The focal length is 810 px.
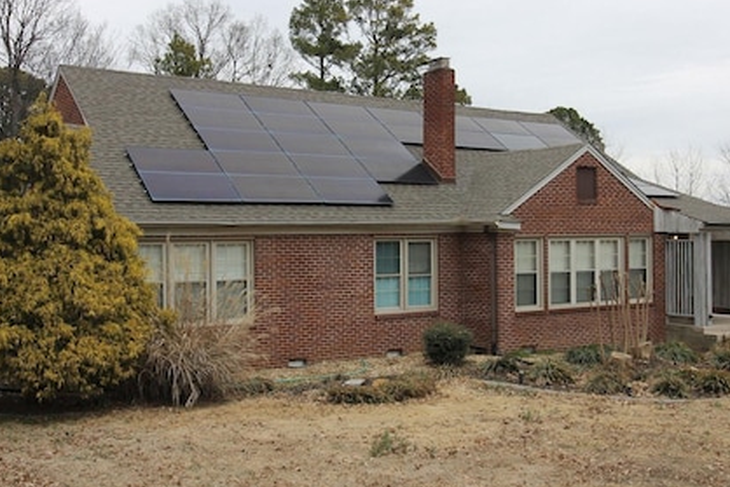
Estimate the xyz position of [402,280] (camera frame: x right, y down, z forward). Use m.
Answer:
(0.72, 0.71, 15.74)

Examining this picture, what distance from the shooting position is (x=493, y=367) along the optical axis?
1351 cm

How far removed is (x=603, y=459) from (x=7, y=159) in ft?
26.4

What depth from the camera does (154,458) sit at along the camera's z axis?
27.0 ft

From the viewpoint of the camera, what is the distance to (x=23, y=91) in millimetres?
33088

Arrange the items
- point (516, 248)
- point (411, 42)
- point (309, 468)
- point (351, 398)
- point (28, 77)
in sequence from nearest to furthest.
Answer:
point (309, 468)
point (351, 398)
point (516, 248)
point (28, 77)
point (411, 42)

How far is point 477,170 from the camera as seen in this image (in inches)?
730

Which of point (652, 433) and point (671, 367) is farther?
point (671, 367)

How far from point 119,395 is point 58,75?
9.56m

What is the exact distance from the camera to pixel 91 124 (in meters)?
15.4

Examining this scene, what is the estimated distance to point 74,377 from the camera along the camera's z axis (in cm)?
983

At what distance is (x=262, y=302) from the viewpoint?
14.1 m

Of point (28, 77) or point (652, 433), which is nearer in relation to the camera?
point (652, 433)

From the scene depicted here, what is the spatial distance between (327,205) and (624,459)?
8099 mm

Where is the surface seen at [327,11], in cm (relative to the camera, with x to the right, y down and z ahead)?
(-186, -1144, 3989)

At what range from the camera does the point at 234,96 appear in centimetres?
1853

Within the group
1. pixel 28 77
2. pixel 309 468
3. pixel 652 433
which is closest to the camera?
pixel 309 468

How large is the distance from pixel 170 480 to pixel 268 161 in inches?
363

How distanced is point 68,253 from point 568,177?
10404mm

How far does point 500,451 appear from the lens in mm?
8606

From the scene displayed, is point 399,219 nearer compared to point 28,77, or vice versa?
point 399,219

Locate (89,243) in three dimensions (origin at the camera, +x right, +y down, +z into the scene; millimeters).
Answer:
(-3621, -1, 10618)

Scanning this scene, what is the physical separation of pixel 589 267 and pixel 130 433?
11.0 m
